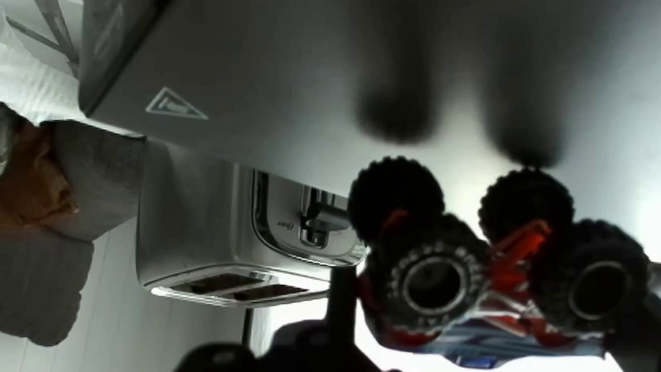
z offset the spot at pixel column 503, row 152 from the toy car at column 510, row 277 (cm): 2.3
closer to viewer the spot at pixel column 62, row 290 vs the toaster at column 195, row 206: toaster at column 195, row 206
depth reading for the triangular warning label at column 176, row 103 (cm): 15.8
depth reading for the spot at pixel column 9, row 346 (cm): 163.6
